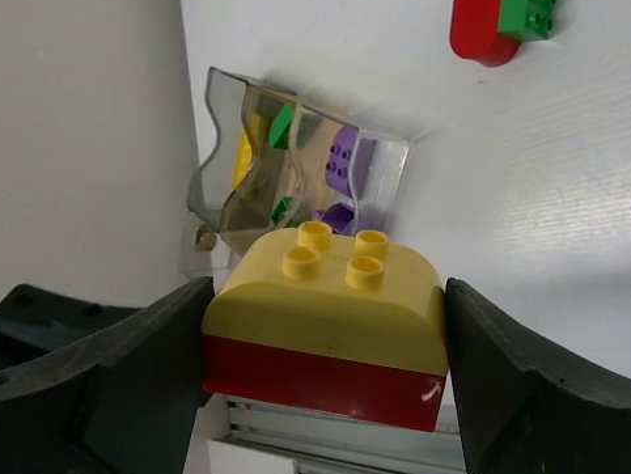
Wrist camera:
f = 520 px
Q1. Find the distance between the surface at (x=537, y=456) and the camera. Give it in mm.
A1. The surface at (x=537, y=456) sits 80 mm from the camera.

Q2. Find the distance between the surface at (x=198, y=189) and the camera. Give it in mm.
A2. The surface at (x=198, y=189) sits 590 mm from the camera.

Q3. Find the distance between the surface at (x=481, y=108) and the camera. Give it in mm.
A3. The surface at (x=481, y=108) sits 370 mm from the camera.

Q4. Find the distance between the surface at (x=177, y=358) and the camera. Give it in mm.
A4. The surface at (x=177, y=358) sits 124 mm from the camera.

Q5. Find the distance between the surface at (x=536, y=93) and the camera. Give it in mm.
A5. The surface at (x=536, y=93) sits 337 mm from the camera.

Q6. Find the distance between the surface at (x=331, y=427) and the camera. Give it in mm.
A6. The surface at (x=331, y=427) sits 534 mm from the camera.

